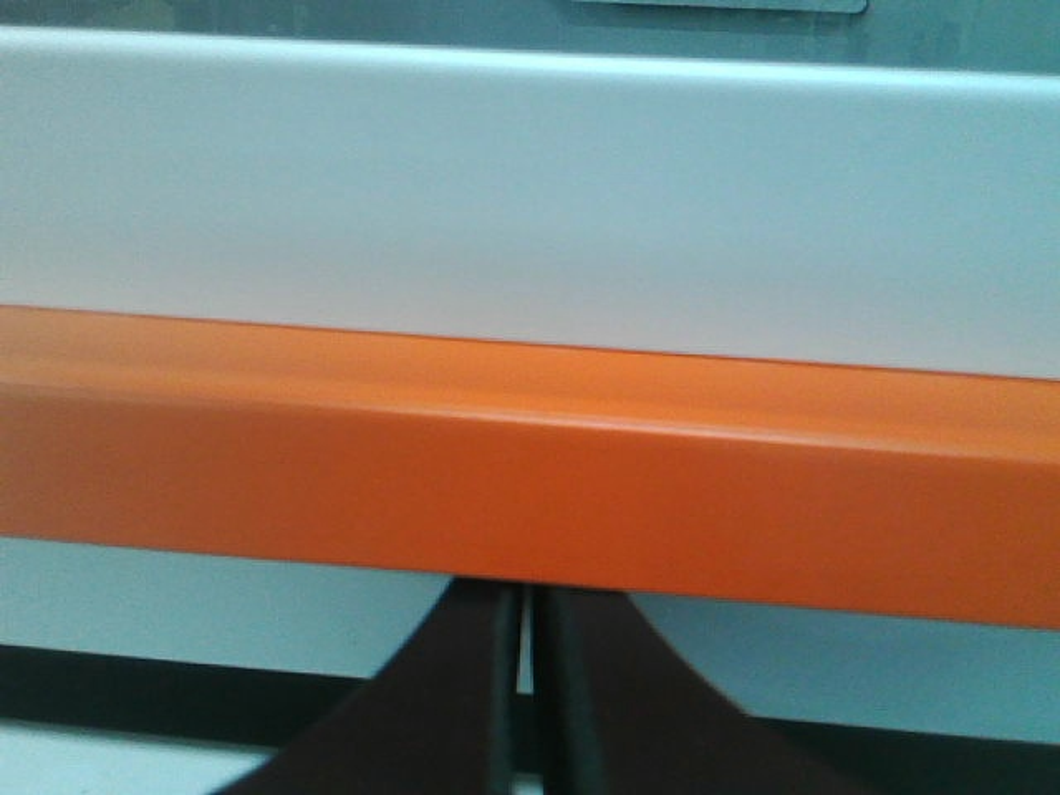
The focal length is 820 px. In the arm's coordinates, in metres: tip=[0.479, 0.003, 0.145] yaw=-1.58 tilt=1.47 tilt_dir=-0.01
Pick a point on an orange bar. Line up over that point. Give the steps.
Orange bar: pixel (764, 481)
Going straight down, the gripper lands at: (532, 576)
Error right in the picture: about 0.024 m
Error up in the picture: about -0.021 m, after correcting for the viewing angle (in raw pixels, the point is above the landing spot)
Picture right, in the arm's axes = (cos(yaw), sin(yaw)) = (cos(-1.58), sin(-1.58)) = (-0.009, -1.000)
Picture up, in the arm's axes = (-sin(yaw), cos(yaw)) = (1.000, -0.009)
Move = error right * picture right + error up * picture up = 0.024 * (-0.009, -1.000) + (-0.021) * (1.000, -0.009) = (-0.021, -0.024) m
New position = tip + move = (0.479, 0.003) + (-0.021, -0.024) = (0.458, -0.021) m
Length of the move = sqrt((-0.021)^2 + (-0.024)^2) = 0.032 m
Lined up before the move (within 0.02 m)? 0.032 >= 0.02, so no
